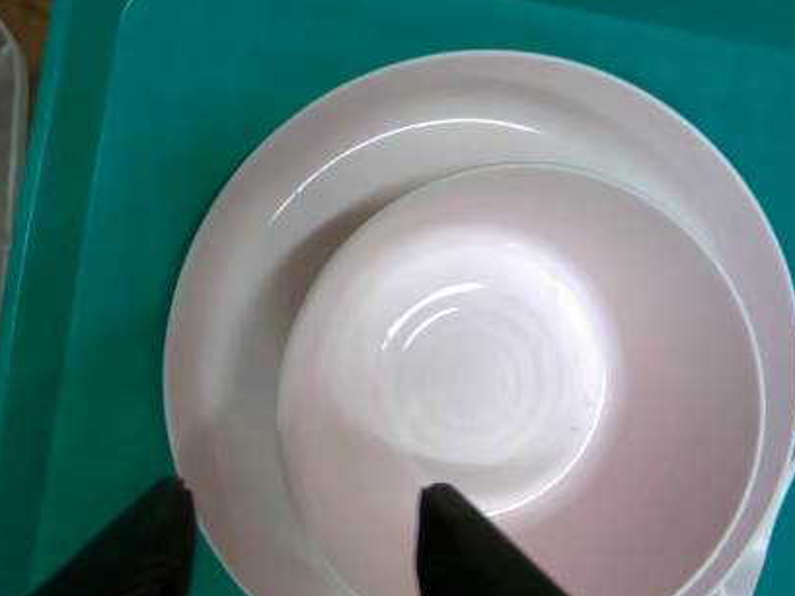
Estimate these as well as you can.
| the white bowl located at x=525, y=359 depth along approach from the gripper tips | 9.0 cm |
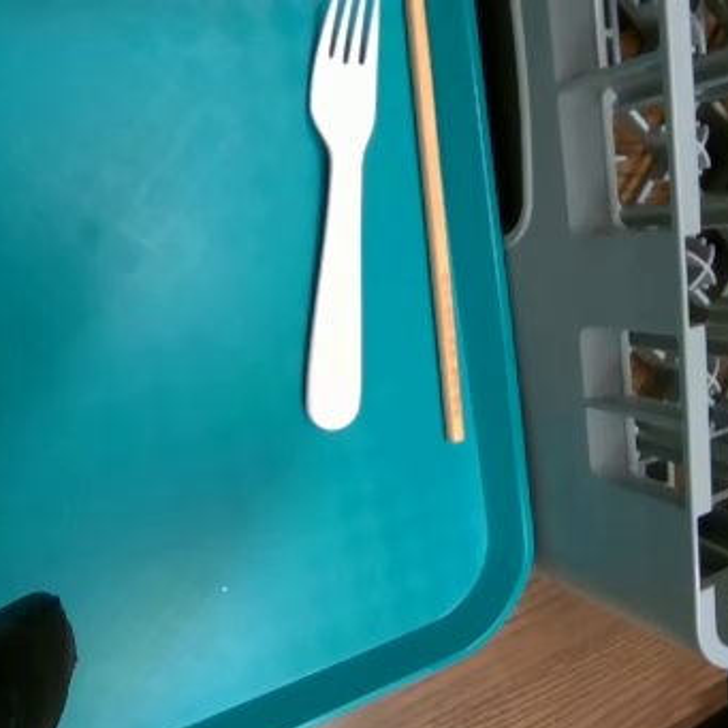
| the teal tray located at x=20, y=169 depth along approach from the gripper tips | 15.5 cm |
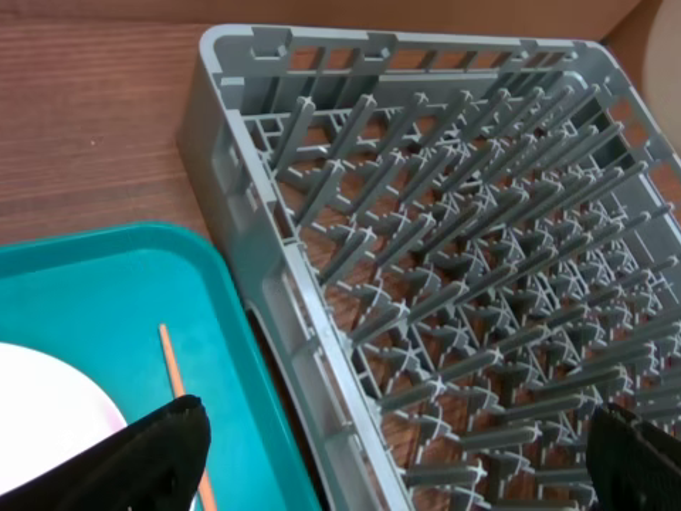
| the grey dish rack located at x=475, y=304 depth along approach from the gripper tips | 29.0 cm |
